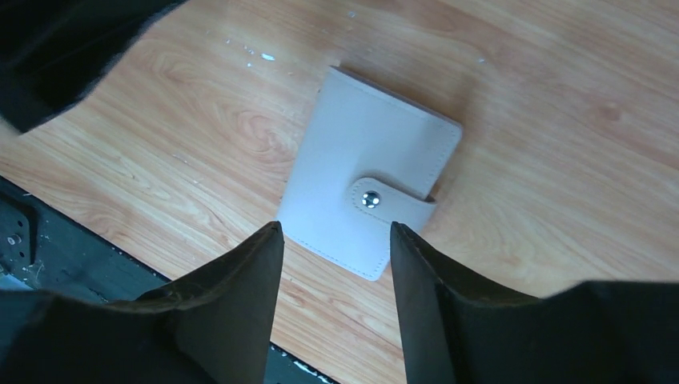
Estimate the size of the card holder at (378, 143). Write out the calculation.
Real span ~ 8.1 cm
Opposite edges: (299, 148), (433, 210)
Span in the image = sqrt((433 - 299)**2 + (210 - 148)**2) = 148 px
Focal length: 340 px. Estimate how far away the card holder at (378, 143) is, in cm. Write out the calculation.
Distance from the camera = focal length * real span / span in the image = 340 * 8.1 / 148 = 18.6 cm
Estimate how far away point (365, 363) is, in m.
0.264
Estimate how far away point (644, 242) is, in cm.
17.3
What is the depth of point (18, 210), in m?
0.316
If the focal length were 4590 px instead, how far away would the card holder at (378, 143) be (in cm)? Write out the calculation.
Distance from the camera = focal length * real span / span in the image = 4590 * 8.1 / 148 = 251.2 cm
